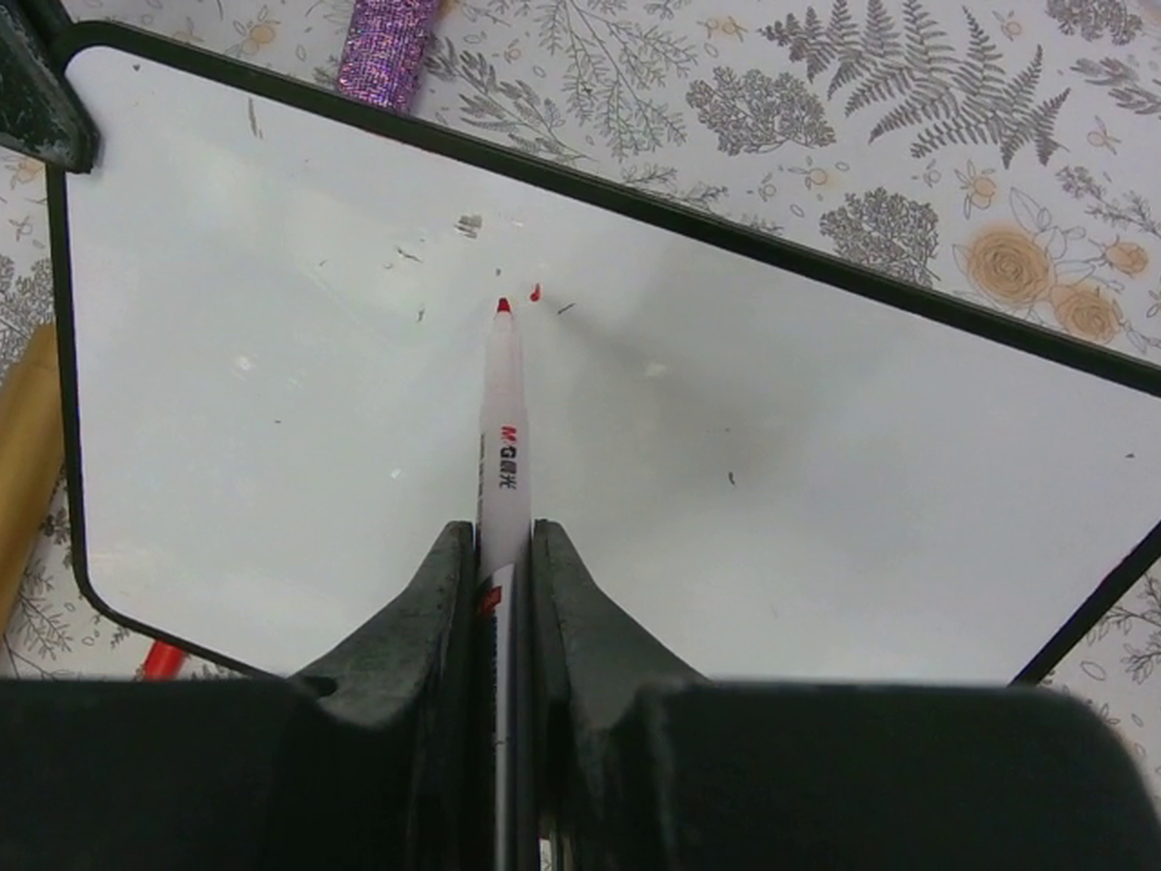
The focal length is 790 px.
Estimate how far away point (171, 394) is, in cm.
23.3
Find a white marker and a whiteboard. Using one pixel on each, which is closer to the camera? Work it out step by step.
White marker: at (503, 525), depth ≈ 13.7 cm
Whiteboard: at (866, 490), depth ≈ 19.2 cm
Compare the depths: 13.7 < 19.2
Closer: white marker
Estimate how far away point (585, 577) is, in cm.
11.3
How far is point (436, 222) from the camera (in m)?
0.185
